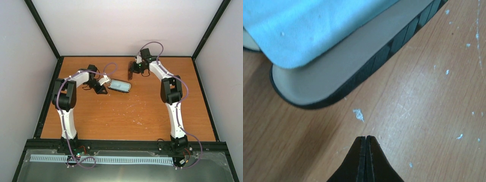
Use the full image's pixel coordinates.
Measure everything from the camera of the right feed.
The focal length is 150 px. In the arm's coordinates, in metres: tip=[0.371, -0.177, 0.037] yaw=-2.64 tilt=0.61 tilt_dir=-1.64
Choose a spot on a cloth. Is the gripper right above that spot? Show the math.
Cloth: pixel (311, 26)
Where the gripper would land: (353, 136)
Error right in the image ~ -0.035 m
Error up in the image ~ 0.078 m
Image right, in the arm's axes = (cos(yaw), sin(yaw)) = (cos(-2.64), sin(-2.64)) = (-0.877, -0.481)
Image up, in the arm's axes = (-sin(yaw), cos(yaw)) = (0.481, -0.877)
Move = error right * image right + error up * image up = -0.035 * (-0.877, -0.481) + 0.078 * (0.481, -0.877) = (0.068, -0.052) m
Goal = tip + move = (0.371, -0.177) + (0.068, -0.052) = (0.439, -0.229) m
Distance to move = sqrt(0.068**2 + (-0.052)**2) = 0.086 m
Lined up (within 0.02 m)? 0.086 >= 0.02, so no
